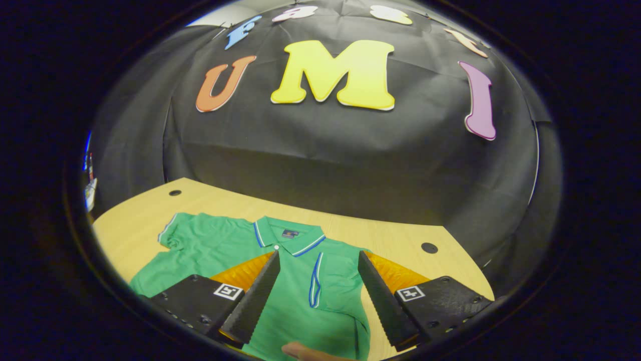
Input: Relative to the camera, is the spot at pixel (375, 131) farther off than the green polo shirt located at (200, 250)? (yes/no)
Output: yes
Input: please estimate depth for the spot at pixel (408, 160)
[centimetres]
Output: roughly 36.9 centimetres
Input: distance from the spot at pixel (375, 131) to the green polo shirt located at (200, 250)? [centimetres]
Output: roughly 50.9 centimetres
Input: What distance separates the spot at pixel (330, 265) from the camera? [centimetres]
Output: roughly 27.6 centimetres
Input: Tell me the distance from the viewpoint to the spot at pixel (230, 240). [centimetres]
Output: roughly 28.5 centimetres
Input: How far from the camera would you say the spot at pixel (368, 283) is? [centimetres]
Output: roughly 10.4 centimetres
